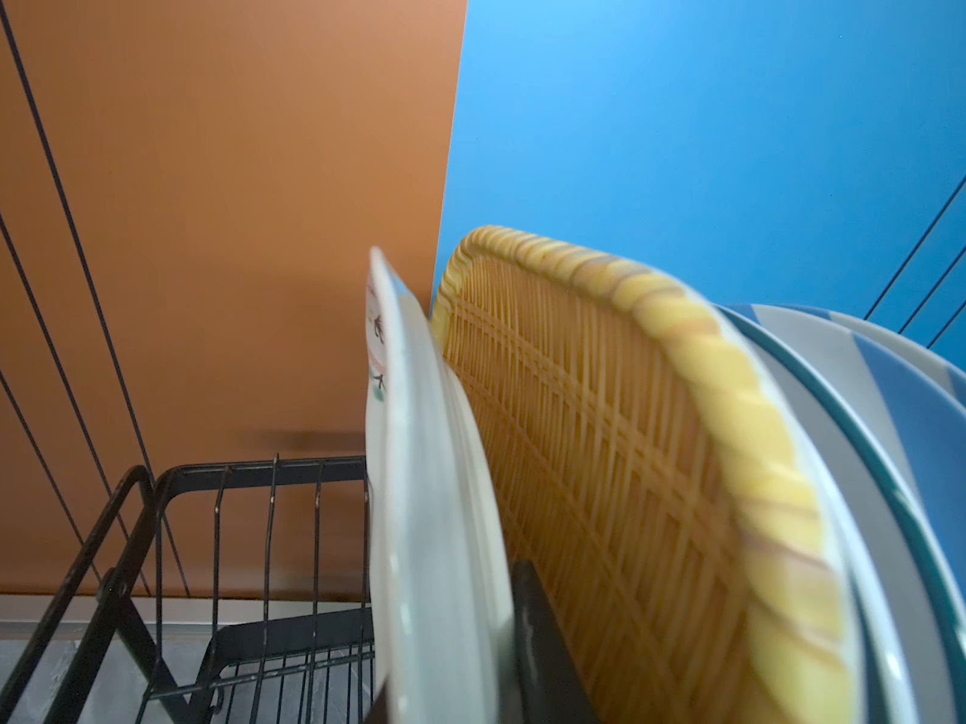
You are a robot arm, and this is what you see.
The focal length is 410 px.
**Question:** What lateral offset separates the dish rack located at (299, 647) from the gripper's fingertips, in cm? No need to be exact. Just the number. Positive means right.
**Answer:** -15

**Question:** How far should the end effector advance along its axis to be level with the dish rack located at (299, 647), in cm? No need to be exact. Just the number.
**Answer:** 14

